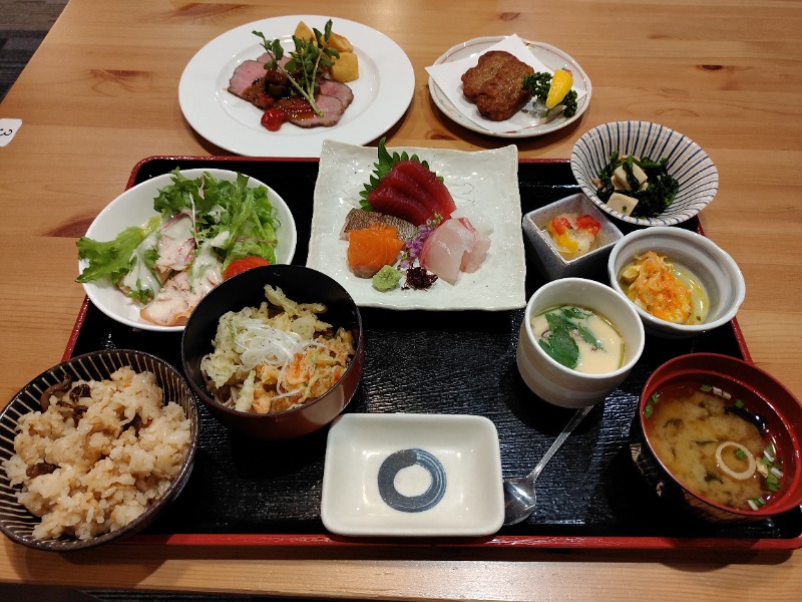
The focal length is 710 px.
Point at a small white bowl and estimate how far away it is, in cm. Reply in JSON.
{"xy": [138, 216], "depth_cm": 59.0}
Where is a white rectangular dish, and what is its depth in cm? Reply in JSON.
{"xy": [413, 476], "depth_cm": 46.5}
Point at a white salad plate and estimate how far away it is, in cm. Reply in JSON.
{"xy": [291, 139], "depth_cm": 66.5}
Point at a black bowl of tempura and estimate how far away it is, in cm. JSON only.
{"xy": [274, 351], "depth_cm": 47.9}
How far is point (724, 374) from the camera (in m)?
0.47
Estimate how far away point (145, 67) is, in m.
0.76
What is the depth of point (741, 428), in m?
0.46
